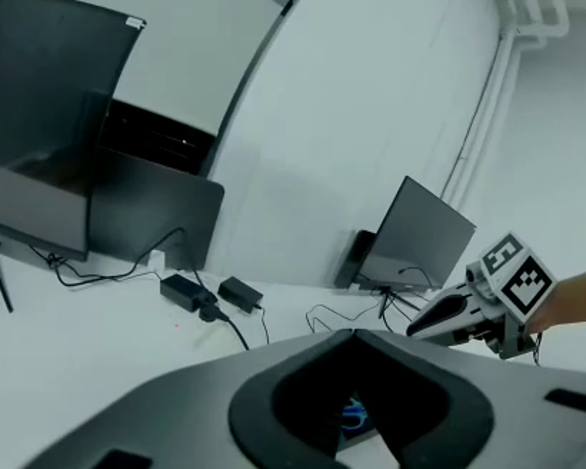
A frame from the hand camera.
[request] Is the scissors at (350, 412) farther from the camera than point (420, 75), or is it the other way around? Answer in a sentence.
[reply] Point (420, 75) sits farther back.
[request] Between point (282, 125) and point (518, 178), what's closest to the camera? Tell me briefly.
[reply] point (282, 125)
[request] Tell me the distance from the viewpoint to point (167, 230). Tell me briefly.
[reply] Looks like 51 cm.
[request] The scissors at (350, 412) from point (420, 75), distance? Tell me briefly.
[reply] approx 113 cm
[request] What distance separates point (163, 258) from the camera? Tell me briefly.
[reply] Roughly 52 cm from the viewpoint.
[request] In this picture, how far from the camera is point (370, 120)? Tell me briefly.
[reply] 68 cm.
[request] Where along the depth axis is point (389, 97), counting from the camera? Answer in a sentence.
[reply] Its depth is about 67 cm.
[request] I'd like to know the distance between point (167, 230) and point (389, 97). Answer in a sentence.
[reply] I get 83 cm.
